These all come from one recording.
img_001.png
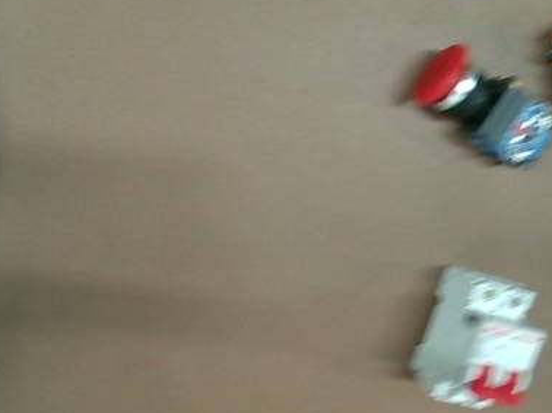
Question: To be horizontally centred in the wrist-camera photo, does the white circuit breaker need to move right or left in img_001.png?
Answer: left

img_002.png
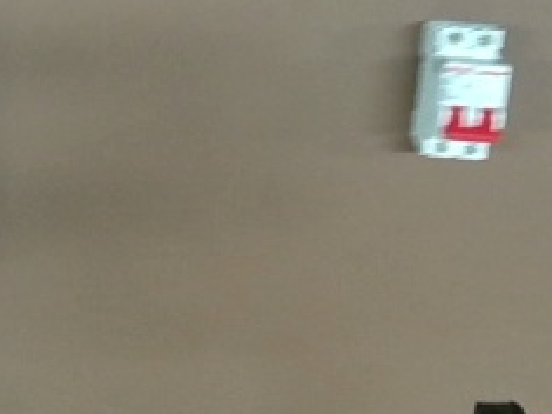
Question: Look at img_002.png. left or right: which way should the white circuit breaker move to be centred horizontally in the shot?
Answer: left

